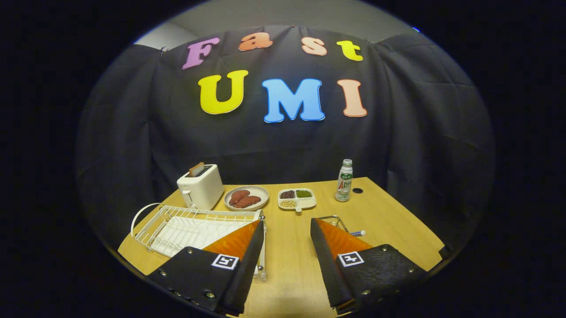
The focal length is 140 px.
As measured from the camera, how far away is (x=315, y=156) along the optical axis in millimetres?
837

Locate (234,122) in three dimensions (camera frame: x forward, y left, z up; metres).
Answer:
(0.747, 0.295, 0.276)

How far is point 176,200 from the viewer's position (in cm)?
56.9

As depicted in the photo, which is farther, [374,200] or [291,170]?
[291,170]

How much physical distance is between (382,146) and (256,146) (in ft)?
2.710

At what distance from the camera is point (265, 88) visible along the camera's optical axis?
2.341 ft

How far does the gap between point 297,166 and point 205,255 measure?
0.791 m

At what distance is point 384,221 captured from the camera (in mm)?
387

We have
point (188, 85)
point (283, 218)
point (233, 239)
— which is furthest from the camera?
point (188, 85)

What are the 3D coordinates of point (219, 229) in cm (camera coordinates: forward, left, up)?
(39.1, 21.8, -24.1)

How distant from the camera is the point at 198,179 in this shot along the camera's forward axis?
47.2 centimetres

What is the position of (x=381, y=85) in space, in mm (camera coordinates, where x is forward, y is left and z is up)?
(731, -692, 676)

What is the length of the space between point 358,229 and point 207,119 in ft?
3.095

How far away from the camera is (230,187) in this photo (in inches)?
29.18

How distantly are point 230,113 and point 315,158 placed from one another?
0.577 metres

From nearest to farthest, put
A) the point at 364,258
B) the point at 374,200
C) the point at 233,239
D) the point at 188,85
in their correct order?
1. the point at 364,258
2. the point at 233,239
3. the point at 374,200
4. the point at 188,85

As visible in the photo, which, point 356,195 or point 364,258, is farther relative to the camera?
point 356,195

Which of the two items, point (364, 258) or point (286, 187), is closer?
point (364, 258)

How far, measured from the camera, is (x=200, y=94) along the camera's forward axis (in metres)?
0.671

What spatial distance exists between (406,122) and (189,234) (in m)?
1.297

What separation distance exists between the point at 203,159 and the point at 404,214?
3.514 feet

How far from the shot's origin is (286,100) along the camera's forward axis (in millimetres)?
744

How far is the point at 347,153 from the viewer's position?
848 millimetres
